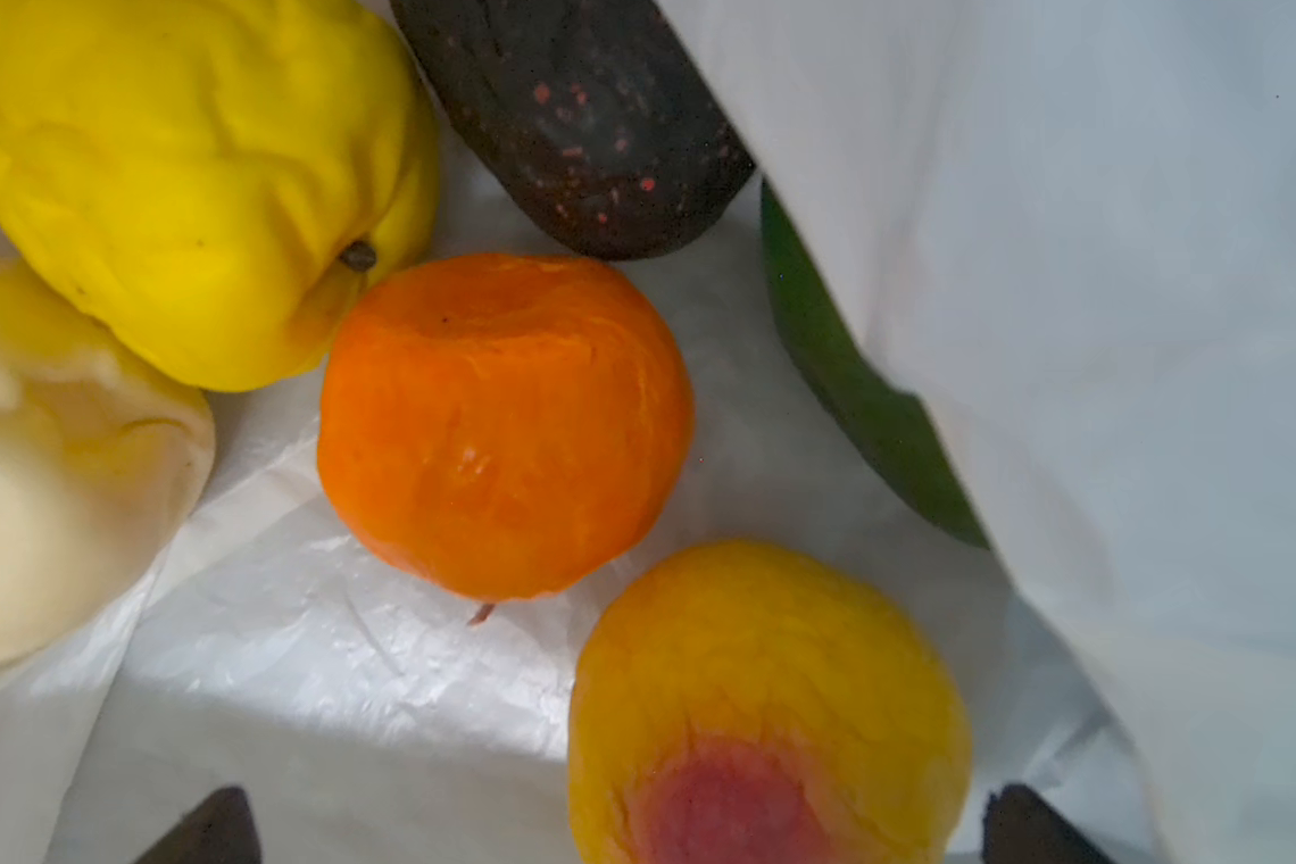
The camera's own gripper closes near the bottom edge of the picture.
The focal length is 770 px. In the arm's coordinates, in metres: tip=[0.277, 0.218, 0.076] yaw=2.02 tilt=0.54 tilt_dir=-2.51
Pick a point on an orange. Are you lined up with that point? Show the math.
Orange: pixel (506, 425)
Spot straight below the gripper: (636, 788)
Offset right in the picture ~ -0.020 m
Offset up in the picture ~ 0.048 m
Picture right, in the arm's axes = (cos(yaw), sin(yaw)) = (cos(2.02), sin(2.02)) = (-0.434, 0.901)
Picture up, in the arm's axes = (-sin(yaw), cos(yaw)) = (-0.901, -0.434)
Move = offset right * picture right + offset up * picture up = -0.020 * (-0.434, 0.901) + 0.048 * (-0.901, -0.434) = (-0.035, -0.039) m
New position = tip + move = (0.277, 0.218) + (-0.035, -0.039) = (0.242, 0.179) m
Length of the move = sqrt((-0.035)**2 + (-0.039)**2) = 0.052 m
Lined up (within 0.02 m)? 0.052 >= 0.02, so no
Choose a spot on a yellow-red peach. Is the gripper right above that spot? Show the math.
Yellow-red peach: pixel (771, 779)
Spot straight below the gripper: (636, 788)
Offset right in the picture ~ 0.018 m
Offset up in the picture ~ 0.003 m
Picture right, in the arm's axes = (cos(yaw), sin(yaw)) = (cos(2.02), sin(2.02)) = (-0.434, 0.901)
Picture up, in the arm's axes = (-sin(yaw), cos(yaw)) = (-0.901, -0.434)
Move = offset right * picture right + offset up * picture up = 0.018 * (-0.434, 0.901) + 0.003 * (-0.901, -0.434) = (-0.011, 0.015) m
New position = tip + move = (0.277, 0.218) + (-0.011, 0.015) = (0.266, 0.233) m
Length of the move = sqrt((-0.011)**2 + 0.015**2) = 0.019 m
Lined up (within 0.02 m)? 0.019 < 0.02, so yes
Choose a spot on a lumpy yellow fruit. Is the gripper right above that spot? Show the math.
Lumpy yellow fruit: pixel (177, 152)
Spot straight below the gripper: (636, 788)
Offset right in the picture ~ -0.066 m
Offset up in the picture ~ 0.084 m
Picture right, in the arm's axes = (cos(yaw), sin(yaw)) = (cos(2.02), sin(2.02)) = (-0.434, 0.901)
Picture up, in the arm's axes = (-sin(yaw), cos(yaw)) = (-0.901, -0.434)
Move = offset right * picture right + offset up * picture up = -0.066 * (-0.434, 0.901) + 0.084 * (-0.901, -0.434) = (-0.047, -0.096) m
New position = tip + move = (0.277, 0.218) + (-0.047, -0.096) = (0.230, 0.122) m
Length of the move = sqrt((-0.047)**2 + (-0.096)**2) = 0.107 m
Lined up (within 0.02 m)? 0.107 >= 0.02, so no
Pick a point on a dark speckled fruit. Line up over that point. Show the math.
Dark speckled fruit: pixel (545, 24)
Spot straight below the gripper: (636, 788)
Offset right in the picture ~ -0.014 m
Offset up in the picture ~ 0.104 m
Picture right, in the arm's axes = (cos(yaw), sin(yaw)) = (cos(2.02), sin(2.02)) = (-0.434, 0.901)
Picture up, in the arm's axes = (-sin(yaw), cos(yaw)) = (-0.901, -0.434)
Move = offset right * picture right + offset up * picture up = -0.014 * (-0.434, 0.901) + 0.104 * (-0.901, -0.434) = (-0.088, -0.058) m
New position = tip + move = (0.277, 0.218) + (-0.088, -0.058) = (0.189, 0.160) m
Length of the move = sqrt((-0.088)**2 + (-0.058)**2) = 0.105 m
Lined up before the move (within 0.02 m)? 0.105 >= 0.02, so no
